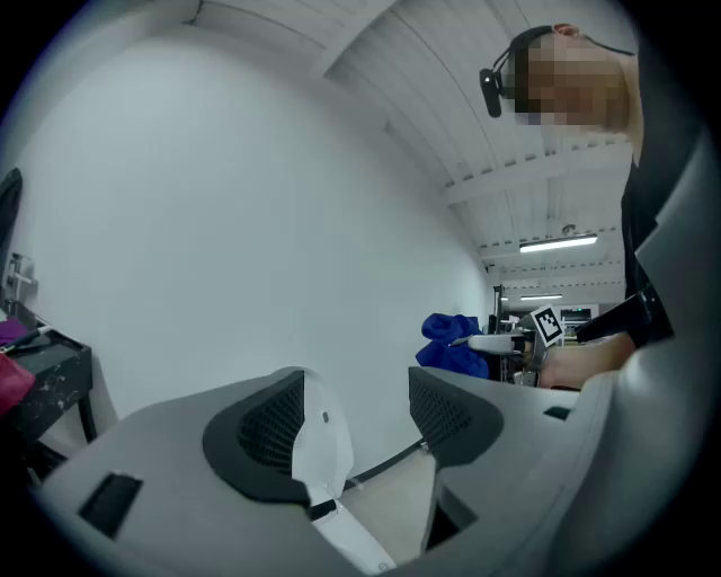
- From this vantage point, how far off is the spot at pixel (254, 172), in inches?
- 20.6 in.
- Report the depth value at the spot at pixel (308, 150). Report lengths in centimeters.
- 68.9 cm.
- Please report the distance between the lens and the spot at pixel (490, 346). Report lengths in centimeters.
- 21.4 cm.
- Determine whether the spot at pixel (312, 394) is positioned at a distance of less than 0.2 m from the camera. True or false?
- False.
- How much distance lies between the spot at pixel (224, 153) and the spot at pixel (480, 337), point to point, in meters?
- 0.936 m.
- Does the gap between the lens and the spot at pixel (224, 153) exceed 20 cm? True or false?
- True.
